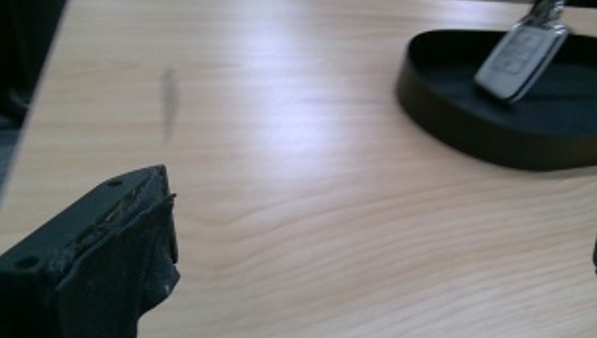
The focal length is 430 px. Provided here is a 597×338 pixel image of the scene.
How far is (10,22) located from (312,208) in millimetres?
1220

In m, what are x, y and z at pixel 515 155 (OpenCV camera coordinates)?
(0.138, -0.009, 0.257)

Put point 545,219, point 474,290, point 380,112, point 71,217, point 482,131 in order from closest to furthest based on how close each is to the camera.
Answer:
point 71,217
point 474,290
point 545,219
point 482,131
point 380,112

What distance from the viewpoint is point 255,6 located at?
1.419ft

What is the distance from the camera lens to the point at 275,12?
424mm

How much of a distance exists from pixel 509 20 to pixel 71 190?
20.67 inches

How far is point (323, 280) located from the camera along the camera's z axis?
0.603ft

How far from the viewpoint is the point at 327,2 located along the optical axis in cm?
47.0

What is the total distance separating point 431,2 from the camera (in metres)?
0.52

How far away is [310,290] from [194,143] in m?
0.11

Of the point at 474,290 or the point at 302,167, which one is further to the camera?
the point at 302,167

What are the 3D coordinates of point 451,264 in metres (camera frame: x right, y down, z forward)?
(0.074, 0.046, 0.198)

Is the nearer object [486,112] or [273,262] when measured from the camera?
[273,262]

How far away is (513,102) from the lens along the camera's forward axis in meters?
0.33

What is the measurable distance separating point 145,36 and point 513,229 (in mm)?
303

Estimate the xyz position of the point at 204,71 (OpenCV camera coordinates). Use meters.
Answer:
(-0.067, -0.071, 0.316)

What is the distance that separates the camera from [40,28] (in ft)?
4.02

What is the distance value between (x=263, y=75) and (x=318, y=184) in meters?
0.12

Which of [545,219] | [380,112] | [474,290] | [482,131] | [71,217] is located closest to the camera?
[71,217]

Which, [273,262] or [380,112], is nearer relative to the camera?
[273,262]

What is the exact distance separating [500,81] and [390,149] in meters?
0.13

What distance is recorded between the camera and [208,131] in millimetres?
258

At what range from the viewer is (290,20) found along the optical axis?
414 mm
